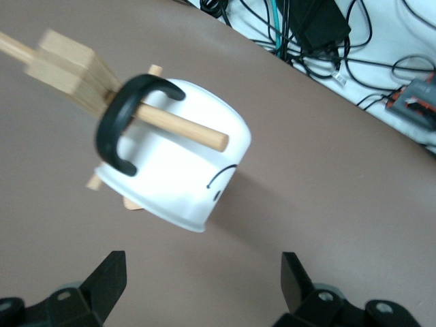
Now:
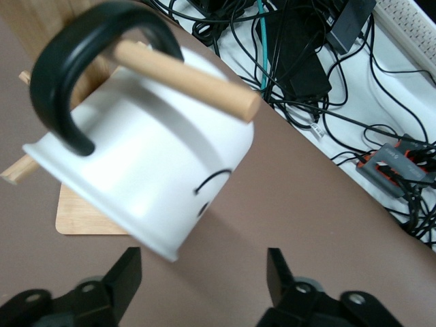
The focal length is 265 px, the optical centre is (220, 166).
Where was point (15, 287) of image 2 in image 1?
[108, 251]
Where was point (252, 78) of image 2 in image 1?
[266, 37]
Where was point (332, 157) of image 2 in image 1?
[358, 102]
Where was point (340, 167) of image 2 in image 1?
[367, 111]
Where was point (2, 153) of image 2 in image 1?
[72, 155]
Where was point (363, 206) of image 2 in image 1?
[394, 145]
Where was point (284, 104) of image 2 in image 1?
[302, 58]
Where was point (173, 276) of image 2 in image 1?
[222, 231]
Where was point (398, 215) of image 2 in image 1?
[434, 149]
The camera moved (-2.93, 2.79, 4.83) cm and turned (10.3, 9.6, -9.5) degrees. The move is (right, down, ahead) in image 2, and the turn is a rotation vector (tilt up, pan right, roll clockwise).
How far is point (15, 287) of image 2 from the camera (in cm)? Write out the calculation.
Same point in image 1: (108, 251)
Lens distortion: small
Corrected for the turn = (108, 251) rotated by (-10.3, -9.6, 9.5) degrees = (20, 291)
Disparity in x = 20 − 15 = 5 px, too small to triangulate
Depth ≈ 32.4 cm
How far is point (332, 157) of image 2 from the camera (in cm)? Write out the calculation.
Same point in image 1: (358, 102)
Lens distortion: small
Corrected for the turn = (358, 102) rotated by (-10.3, -9.6, 9.5) degrees = (308, 171)
Disparity in x = 308 − 332 = -24 px
Pixels from centre = 308 − 220 = 88 px
Depth = (focal length × move right − pixels from centre × move ahead) ÷ disparity = (265 × (-2.93) − 88 × 4.83) ÷ (-24) = (-776.45 − 425.04) ÷ (-24) = -1201.49 ÷ (-24) = 50.1 cm
